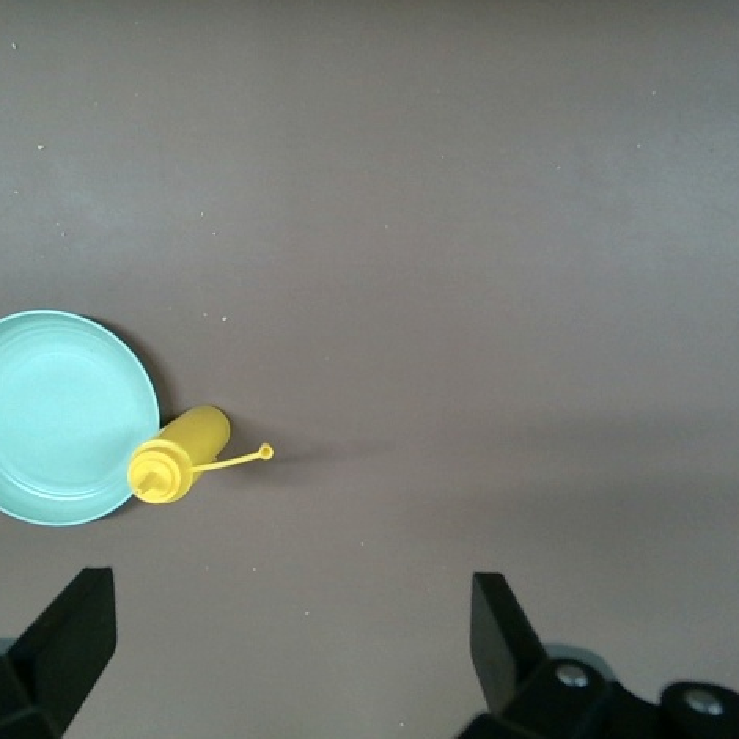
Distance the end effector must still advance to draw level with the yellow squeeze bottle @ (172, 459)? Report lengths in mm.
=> 254 mm
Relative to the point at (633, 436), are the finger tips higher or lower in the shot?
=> lower
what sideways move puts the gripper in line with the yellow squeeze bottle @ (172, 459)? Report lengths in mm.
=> left 102 mm
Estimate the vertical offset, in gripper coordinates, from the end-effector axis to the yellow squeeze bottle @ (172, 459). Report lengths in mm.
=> down 35 mm
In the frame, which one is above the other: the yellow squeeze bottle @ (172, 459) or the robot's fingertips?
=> the yellow squeeze bottle @ (172, 459)
